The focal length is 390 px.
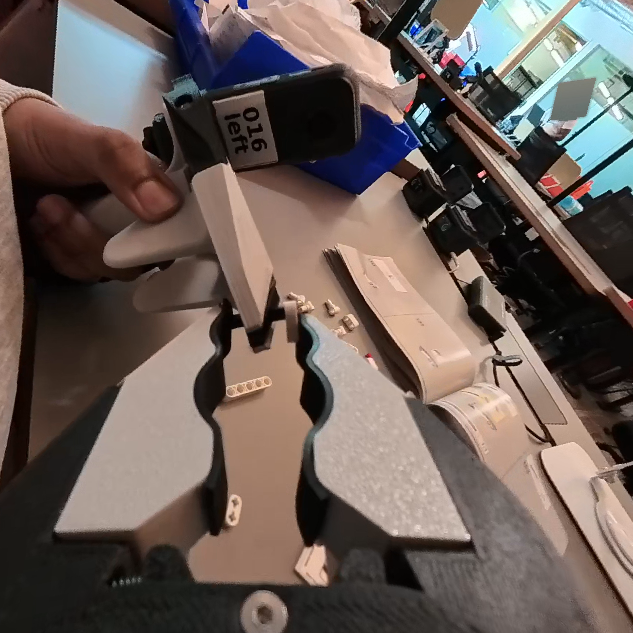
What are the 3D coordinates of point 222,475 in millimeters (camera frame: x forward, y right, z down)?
(78, -21, 34)

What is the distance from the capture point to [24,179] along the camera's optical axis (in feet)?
0.589

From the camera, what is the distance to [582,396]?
356.4cm

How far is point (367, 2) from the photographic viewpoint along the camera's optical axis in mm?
3676

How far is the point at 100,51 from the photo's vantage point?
375 mm

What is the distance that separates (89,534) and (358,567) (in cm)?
4.3

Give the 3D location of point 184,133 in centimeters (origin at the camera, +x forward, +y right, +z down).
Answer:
(15.2, -5.3, -7.0)

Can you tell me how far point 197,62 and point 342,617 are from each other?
1.661 ft

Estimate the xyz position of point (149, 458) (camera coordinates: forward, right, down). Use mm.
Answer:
(70, -33, 28)

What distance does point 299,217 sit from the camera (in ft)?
1.475

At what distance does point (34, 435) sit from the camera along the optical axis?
15.3 centimetres

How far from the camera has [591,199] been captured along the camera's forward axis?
468.9 cm

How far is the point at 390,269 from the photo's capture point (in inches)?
19.89

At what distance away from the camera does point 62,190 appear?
0.607ft
